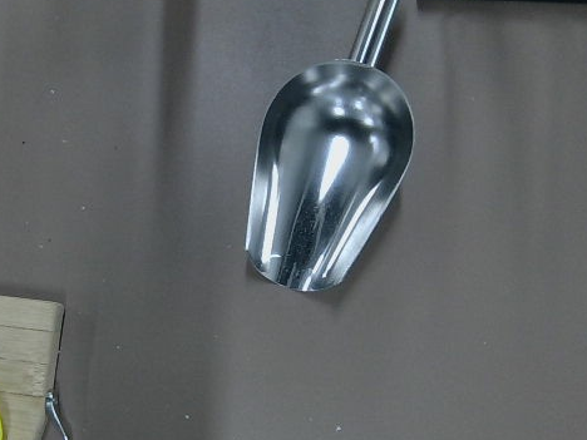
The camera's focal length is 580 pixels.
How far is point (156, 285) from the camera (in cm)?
41.1
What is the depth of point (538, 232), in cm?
39.3
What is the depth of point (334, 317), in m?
0.399
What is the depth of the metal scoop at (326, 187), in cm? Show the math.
Real size ≈ 17.0 cm
Endpoints: (306, 290), (358, 29)
Apparent size = sqrt((358 - 306)^2 + (290 - 29)^2) = 266 px
Distance from the camera = focal length * real size / apparent size = 580 * 17.0 / 266 = 37.1 cm
